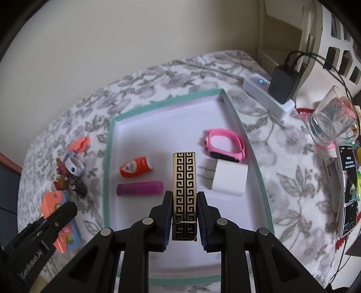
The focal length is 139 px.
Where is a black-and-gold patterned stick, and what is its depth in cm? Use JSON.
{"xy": [184, 191], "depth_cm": 11.4}
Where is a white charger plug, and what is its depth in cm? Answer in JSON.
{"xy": [228, 178], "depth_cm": 16.4}
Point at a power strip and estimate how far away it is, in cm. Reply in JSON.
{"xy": [266, 96], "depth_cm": 20.6}
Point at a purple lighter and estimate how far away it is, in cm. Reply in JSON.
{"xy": [140, 188], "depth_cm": 19.8}
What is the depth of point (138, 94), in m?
0.31
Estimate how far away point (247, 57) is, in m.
0.31
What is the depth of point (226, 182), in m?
0.16
